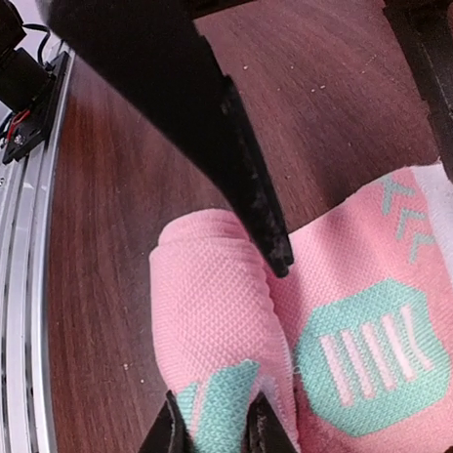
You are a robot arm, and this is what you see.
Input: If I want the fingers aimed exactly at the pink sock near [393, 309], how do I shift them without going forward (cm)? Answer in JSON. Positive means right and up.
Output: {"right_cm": 5.7, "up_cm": 2.6}
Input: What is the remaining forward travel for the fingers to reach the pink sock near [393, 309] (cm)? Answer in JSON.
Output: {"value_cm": 1.4}
